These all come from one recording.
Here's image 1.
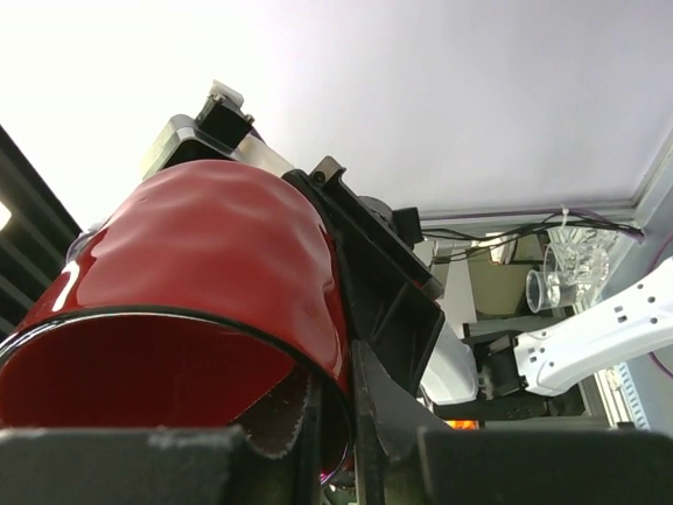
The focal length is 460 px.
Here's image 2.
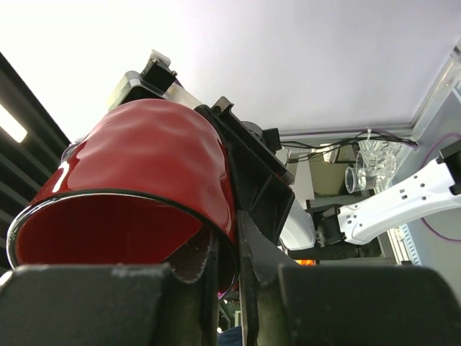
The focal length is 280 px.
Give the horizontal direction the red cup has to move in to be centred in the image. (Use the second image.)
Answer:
right
